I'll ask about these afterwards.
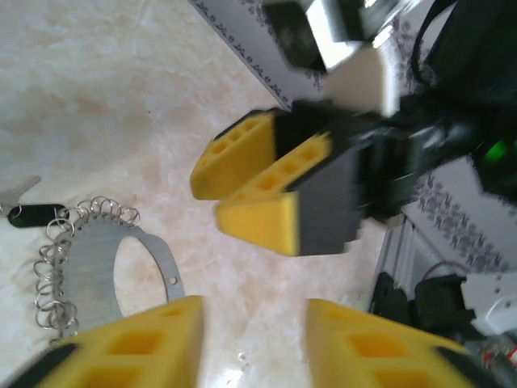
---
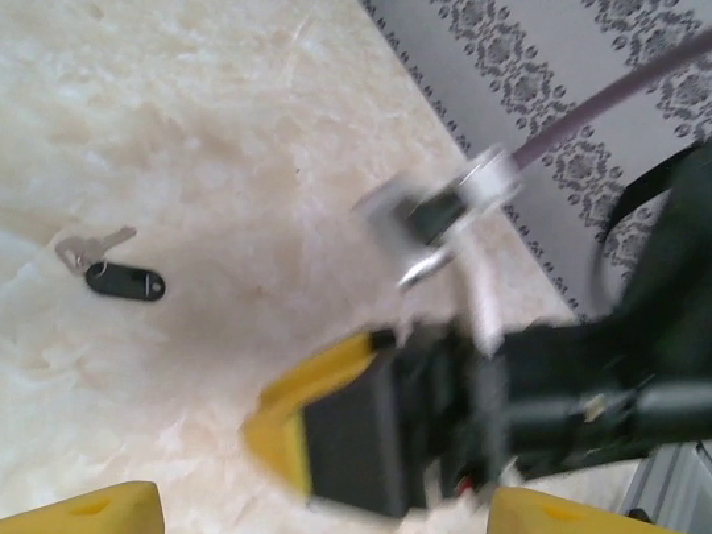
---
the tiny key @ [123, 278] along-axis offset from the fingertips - 23.1 cm
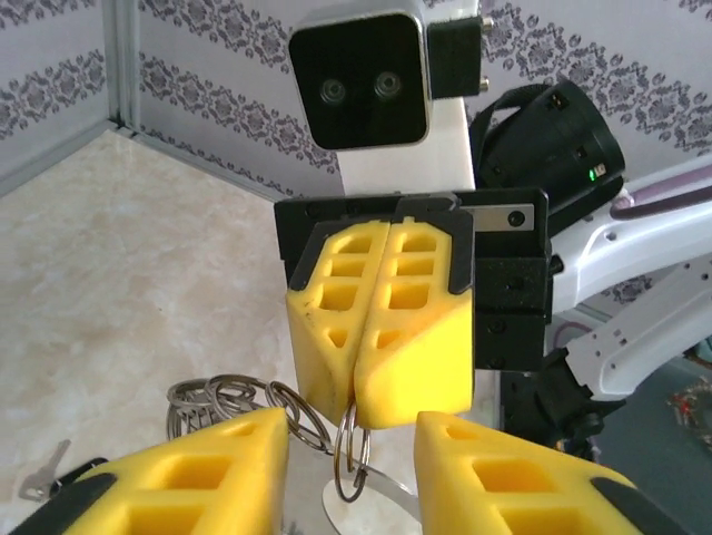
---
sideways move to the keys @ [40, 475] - Left by 27.1 cm
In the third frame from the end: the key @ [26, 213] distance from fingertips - 28.8 cm
